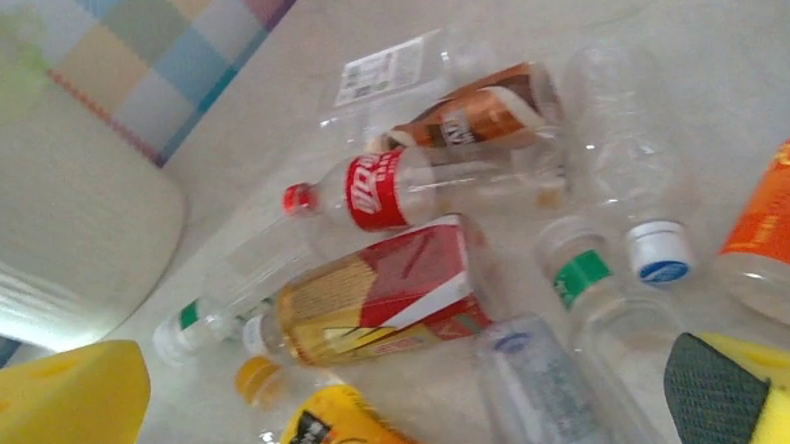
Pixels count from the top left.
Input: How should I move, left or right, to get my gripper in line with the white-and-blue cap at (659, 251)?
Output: right
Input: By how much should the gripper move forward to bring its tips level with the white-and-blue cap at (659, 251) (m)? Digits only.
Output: 0.154
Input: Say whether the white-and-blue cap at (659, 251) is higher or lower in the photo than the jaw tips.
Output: higher
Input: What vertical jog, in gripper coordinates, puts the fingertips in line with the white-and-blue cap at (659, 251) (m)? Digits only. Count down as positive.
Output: 0.084
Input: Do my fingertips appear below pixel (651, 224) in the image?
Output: yes
